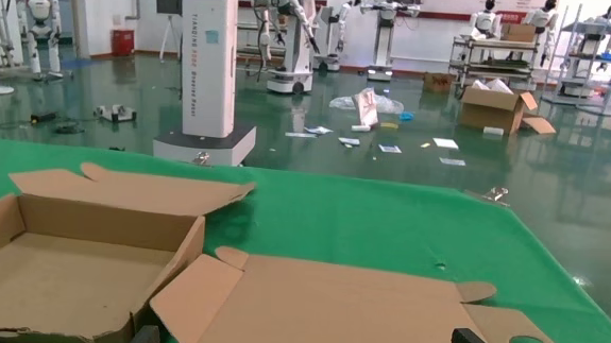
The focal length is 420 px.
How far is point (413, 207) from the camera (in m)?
0.68
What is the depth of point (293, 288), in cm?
42.9
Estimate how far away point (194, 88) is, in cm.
260.0
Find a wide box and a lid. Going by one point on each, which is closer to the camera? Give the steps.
Wide box: at (487, 108), depth: about 433.0 cm
Lid: at (135, 191), depth: about 64.9 cm
Depths: 64.9 < 433.0
Closer: lid
